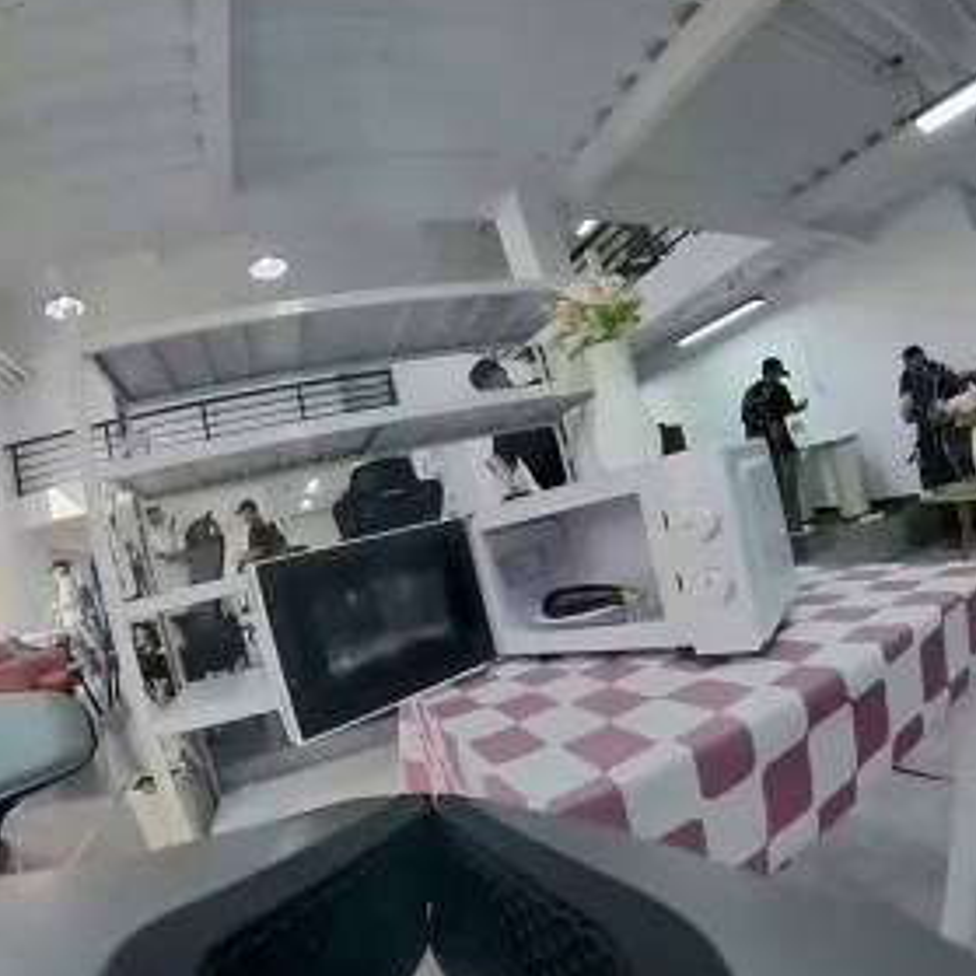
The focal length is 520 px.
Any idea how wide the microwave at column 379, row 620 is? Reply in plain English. It measures about 24.2 cm.
